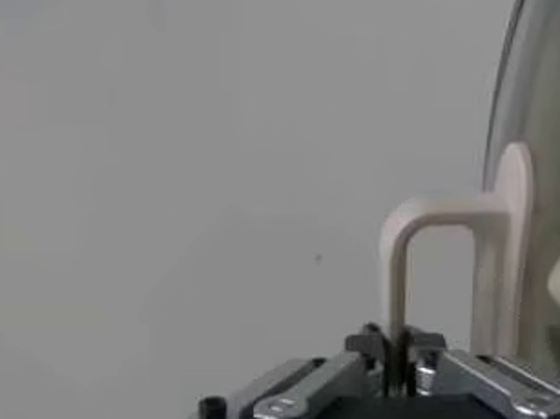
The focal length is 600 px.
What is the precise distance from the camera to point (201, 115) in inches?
19.94

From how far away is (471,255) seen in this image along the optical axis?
49.3cm

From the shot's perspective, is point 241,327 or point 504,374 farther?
point 241,327

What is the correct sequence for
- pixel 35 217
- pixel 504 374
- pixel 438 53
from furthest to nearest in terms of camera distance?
1. pixel 35 217
2. pixel 438 53
3. pixel 504 374

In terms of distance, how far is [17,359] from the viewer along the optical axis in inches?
21.30

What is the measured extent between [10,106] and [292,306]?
0.938 ft

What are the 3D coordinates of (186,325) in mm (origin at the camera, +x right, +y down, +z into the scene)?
(-77, 97, 523)

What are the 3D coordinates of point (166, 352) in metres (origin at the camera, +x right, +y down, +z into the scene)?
(-0.094, 0.121, 0.527)

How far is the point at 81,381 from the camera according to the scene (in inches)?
21.13

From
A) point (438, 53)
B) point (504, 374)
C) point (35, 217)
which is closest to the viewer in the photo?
point (504, 374)

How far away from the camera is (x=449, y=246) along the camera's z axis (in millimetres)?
495

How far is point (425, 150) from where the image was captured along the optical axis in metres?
0.49

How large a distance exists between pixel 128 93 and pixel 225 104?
8.0cm

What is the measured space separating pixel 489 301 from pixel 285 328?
0.30 metres

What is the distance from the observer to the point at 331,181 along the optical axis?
50.0 centimetres

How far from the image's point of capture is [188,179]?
1.680ft

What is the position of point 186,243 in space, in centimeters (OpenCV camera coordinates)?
(-7.6, 2.8, 51.7)

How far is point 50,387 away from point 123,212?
0.16 meters

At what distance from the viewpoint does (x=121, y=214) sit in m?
0.52

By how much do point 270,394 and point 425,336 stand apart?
80 millimetres

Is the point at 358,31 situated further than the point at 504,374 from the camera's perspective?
Yes

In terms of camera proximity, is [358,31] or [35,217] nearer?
[358,31]

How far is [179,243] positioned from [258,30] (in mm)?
187
